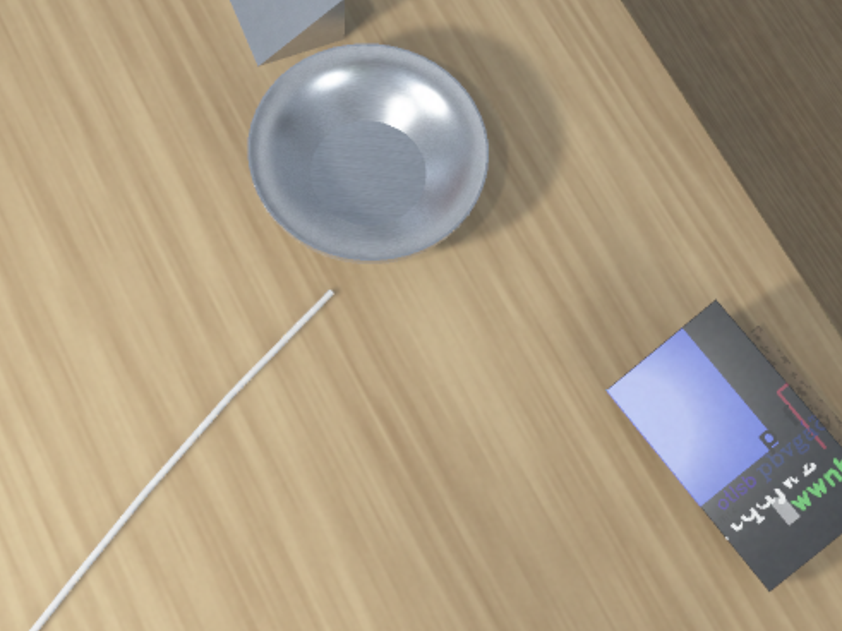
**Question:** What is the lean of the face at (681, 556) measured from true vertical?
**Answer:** 90°

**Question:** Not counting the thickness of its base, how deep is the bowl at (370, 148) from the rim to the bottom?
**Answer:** 30 mm

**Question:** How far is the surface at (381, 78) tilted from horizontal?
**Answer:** 42°

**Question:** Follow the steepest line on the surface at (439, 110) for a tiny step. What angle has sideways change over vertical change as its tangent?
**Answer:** 51°

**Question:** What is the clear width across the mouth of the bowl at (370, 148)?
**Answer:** 121 mm

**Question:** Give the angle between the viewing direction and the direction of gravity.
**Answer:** 18°

